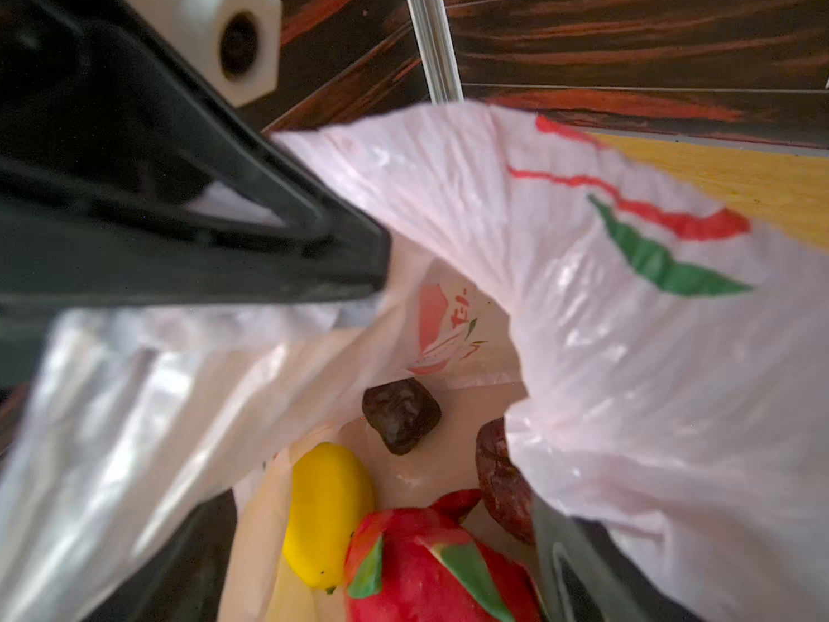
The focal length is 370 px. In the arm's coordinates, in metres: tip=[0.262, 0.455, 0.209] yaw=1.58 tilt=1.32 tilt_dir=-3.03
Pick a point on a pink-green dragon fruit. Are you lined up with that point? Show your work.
Pink-green dragon fruit: pixel (418, 567)
Going straight down, the gripper lands at: (498, 621)
Gap right in the picture ~ -0.022 m
Gap up in the picture ~ 0.010 m
Picture right, in the arm's axes = (cos(yaw), sin(yaw)) = (cos(1.58), sin(1.58)) = (-0.009, 1.000)
Picture up, in the arm's axes = (-sin(yaw), cos(yaw)) = (-1.000, -0.009)
Move = gap right * picture right + gap up * picture up = -0.022 * (-0.009, 1.000) + 0.010 * (-1.000, -0.009) = (-0.010, -0.022) m
New position = tip + move = (0.262, 0.455) + (-0.010, -0.022) = (0.252, 0.433) m
Distance to move = sqrt((-0.010)**2 + (-0.022)**2) = 0.024 m
Lined up (within 0.02 m)? 0.024 >= 0.02, so no
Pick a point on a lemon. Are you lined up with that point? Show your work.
Lemon: pixel (326, 515)
Going straight down, the gripper lands at: (498, 621)
Gap right in the picture ~ -0.092 m
Gap up in the picture ~ 0.050 m
Picture right, in the arm's axes = (cos(yaw), sin(yaw)) = (cos(1.58), sin(1.58)) = (-0.009, 1.000)
Picture up, in the arm's axes = (-sin(yaw), cos(yaw)) = (-1.000, -0.009)
Move = gap right * picture right + gap up * picture up = -0.092 * (-0.009, 1.000) + 0.050 * (-1.000, -0.009) = (-0.049, -0.092) m
New position = tip + move = (0.262, 0.455) + (-0.049, -0.092) = (0.213, 0.363) m
Distance to move = sqrt((-0.049)**2 + (-0.092)**2) = 0.104 m
Lined up (within 0.02 m)? 0.104 >= 0.02, so no
